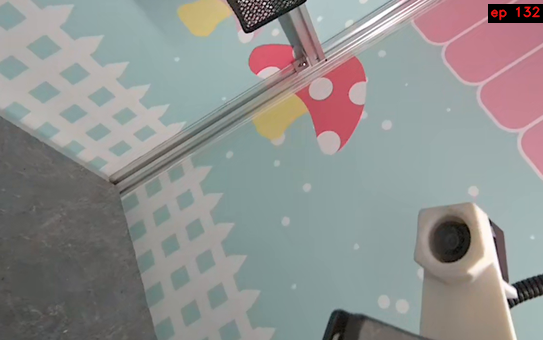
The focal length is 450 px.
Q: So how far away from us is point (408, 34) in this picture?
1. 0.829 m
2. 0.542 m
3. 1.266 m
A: 1.
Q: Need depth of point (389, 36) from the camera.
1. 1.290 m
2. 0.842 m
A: 2.
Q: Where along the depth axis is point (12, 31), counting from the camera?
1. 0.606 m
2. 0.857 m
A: 1.
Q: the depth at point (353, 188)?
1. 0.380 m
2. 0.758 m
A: 2.
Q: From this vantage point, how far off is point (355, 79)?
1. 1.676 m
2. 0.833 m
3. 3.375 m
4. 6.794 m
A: 2.
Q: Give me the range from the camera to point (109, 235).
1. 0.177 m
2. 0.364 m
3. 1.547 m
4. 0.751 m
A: 4.
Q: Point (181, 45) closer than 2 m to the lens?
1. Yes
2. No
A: 1.
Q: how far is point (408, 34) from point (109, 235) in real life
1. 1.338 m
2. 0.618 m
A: 2.
